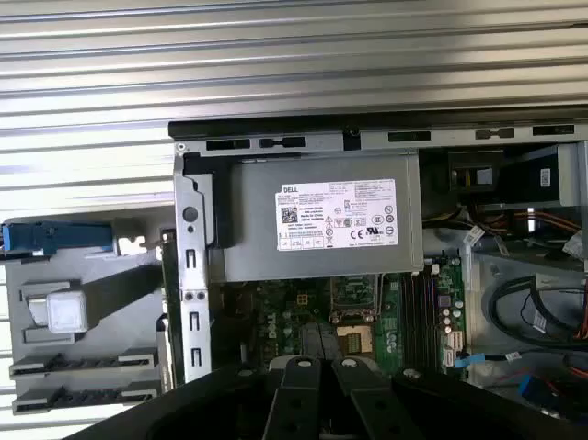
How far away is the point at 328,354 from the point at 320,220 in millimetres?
113

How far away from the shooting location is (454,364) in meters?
0.370

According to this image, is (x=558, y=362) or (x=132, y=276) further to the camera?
(x=558, y=362)

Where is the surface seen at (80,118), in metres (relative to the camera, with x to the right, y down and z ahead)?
(-0.229, -0.109, 0.388)

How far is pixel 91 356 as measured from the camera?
1.247 ft

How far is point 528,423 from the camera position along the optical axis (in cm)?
8.0

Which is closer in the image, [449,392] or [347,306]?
[449,392]

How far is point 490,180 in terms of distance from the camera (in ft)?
0.783

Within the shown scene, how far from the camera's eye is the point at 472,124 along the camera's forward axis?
0.743 feet

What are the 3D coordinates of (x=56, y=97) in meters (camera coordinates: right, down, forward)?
(-0.255, -0.131, 0.388)

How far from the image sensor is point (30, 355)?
377 millimetres

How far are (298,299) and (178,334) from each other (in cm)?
12.1

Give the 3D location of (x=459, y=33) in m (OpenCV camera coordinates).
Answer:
(0.178, -0.201, 0.389)

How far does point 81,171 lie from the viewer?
38.8 centimetres

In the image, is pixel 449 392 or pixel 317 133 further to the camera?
pixel 317 133

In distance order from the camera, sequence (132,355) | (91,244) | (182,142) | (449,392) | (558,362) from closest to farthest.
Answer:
(449,392)
(182,142)
(91,244)
(132,355)
(558,362)

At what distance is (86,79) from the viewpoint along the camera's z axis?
388 mm

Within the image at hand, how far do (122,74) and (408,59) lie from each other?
306 millimetres

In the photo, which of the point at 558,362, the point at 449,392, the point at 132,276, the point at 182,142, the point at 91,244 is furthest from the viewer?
the point at 558,362

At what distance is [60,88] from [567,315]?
0.603 metres

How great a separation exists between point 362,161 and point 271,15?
247 mm

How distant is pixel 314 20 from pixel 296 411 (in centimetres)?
40.0

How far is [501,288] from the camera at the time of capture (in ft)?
1.278
